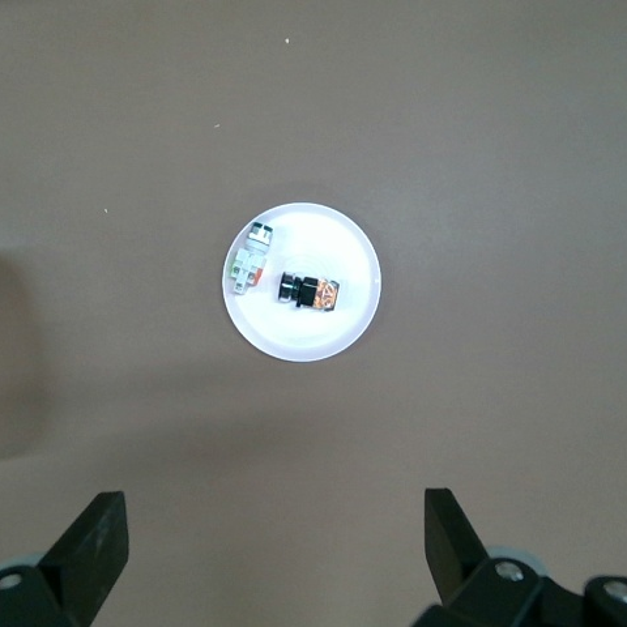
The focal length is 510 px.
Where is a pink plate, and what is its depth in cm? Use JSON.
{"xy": [306, 337], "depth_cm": 61.0}
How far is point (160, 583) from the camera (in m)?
0.629
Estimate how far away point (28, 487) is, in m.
0.626
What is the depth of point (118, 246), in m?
0.609
